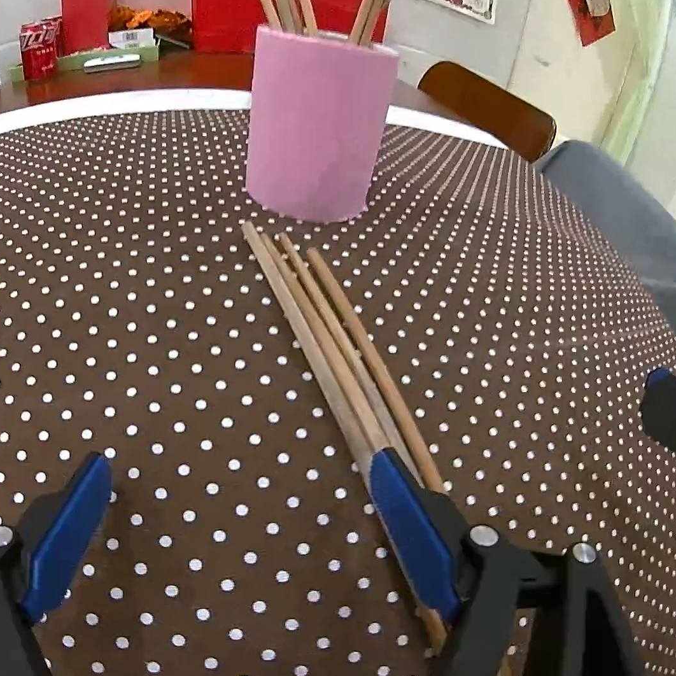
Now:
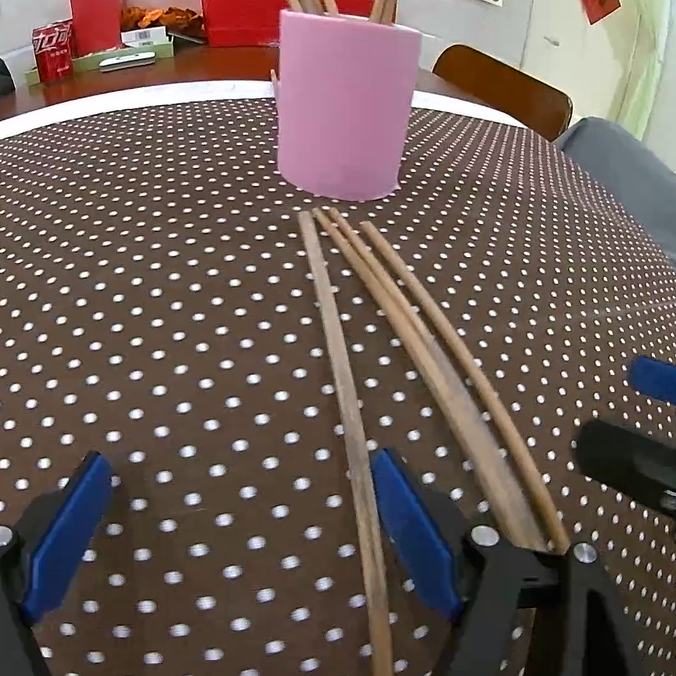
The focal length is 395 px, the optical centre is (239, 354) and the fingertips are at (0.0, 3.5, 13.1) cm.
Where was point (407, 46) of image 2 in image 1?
[382, 67]
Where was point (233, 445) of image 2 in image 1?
[227, 464]
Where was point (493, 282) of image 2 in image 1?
[454, 310]
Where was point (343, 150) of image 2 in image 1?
[311, 169]
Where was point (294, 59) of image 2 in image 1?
[266, 76]
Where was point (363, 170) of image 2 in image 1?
[330, 191]
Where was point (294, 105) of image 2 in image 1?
[265, 122]
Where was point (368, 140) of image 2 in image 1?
[335, 161]
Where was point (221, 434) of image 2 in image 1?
[215, 452]
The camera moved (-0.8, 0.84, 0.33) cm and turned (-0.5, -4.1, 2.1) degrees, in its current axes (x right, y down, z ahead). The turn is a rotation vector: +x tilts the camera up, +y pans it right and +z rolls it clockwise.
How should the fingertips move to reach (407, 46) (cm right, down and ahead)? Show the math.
Same point in image 1: (382, 67)
Lens distortion: too large to triangulate
Estimated depth ≈ 13.8 cm
Right of the camera ≈ 8.4 cm
Down from the camera ≈ -15.4 cm
From the fingertips = (right, down, depth) - fingertips = (8.4, -15.4, 13.8) - (0.0, 3.5, 13.1) = (8.4, -18.9, 0.7) cm
Between the fingers? no
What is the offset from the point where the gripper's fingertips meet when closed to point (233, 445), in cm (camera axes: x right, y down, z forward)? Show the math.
Same point in image 1: (227, 464)
Lens distortion: too large to triangulate
Estimated depth ≈ 12.9 cm
Right of the camera = (x - centre x) · depth / focal length = (233 - 239) · 12.9 / 395 = -0.2 cm
Down from the camera = (y - centre y) · depth / focal length = (445 - 354) · 12.9 / 395 = 3.0 cm
From the fingertips = (right, down, depth) - fingertips = (-0.2, 3.0, 12.9) - (0.0, 3.5, 13.1) = (-0.2, -0.5, -0.2) cm
Between the fingers? yes
